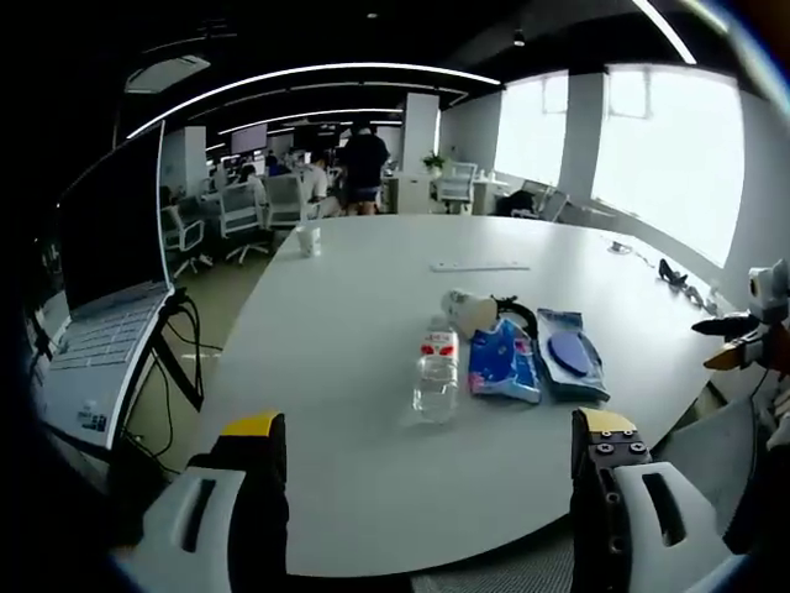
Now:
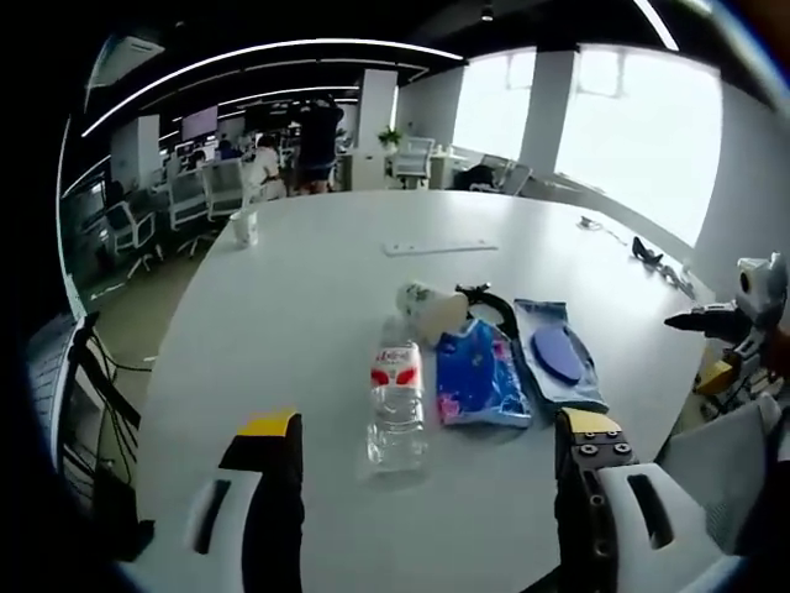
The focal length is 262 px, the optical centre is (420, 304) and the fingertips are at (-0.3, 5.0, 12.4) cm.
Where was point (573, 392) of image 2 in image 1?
[580, 382]
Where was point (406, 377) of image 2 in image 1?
[446, 351]
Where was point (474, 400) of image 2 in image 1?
[497, 376]
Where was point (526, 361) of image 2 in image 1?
[542, 355]
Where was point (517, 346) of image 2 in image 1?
[536, 344]
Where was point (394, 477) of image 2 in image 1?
[431, 427]
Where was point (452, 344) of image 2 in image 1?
[483, 338]
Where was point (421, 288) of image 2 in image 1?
[461, 294]
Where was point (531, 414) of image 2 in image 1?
[540, 390]
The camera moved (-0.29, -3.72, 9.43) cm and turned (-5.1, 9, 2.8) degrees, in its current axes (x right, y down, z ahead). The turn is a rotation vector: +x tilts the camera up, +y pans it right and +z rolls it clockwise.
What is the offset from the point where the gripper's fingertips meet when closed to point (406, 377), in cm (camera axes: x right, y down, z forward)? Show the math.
Same point in image 1: (446, 351)
Lens distortion: small
Corrected for the turn = (446, 351) rotated by (5.1, -9, -2.8) degrees = (406, 327)
Shift in y = 327 − 377 = -50 px
Pixels from centre = 327 − 304 = 23 px
Depth = (focal length × move down − pixels from centre × move ahead) / shift = (262 × (-3.72) − 23 × 9.43) / (-50) = (-974.64 − 216.89) / (-50) = -1191.53 / (-50) = 23.8 cm
Right of the camera ≈ -1.4 cm
Down from the camera ≈ 6.8 cm
Offset = (right, down, depth) − fingertips = (-1.4, 6.8, 23.8) − (-0.3, 5.0, 12.4) = (-1.1, 1.8, 11.4) cm
Between the fingers? no
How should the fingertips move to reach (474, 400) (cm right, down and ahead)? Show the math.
Same point in image 1: (497, 376)
Lens distortion: small
Corrected for the turn = (497, 376) rotated by (5.1, -9, -2.8) degrees = (456, 347)
Shift in y = 347 − 400 = -53 px
Pixels from centre = 347 − 304 = 43 px
Depth = (focal length × move down − pixels from centre × move ahead) / shift = (262 × (-3.72) − 43 × 9.43) / (-53) = (-974.64 − 405.49) / (-53) = -1380.13 / (-53) = 26.0 cm
Right of the camera ≈ 5.7 cm
Down from the camera ≈ 10.2 cm
Offset = (right, down, depth) − fingertips = (5.7, 10.2, 26.0) − (-0.3, 5.0, 12.4) = (6.0, 5.2, 13.6) cm
Between the fingers? no
